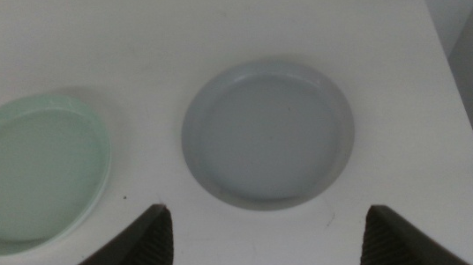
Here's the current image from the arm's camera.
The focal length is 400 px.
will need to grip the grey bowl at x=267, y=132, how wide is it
About 18.4 centimeters.
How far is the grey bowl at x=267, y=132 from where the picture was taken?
About 44.0 centimeters.
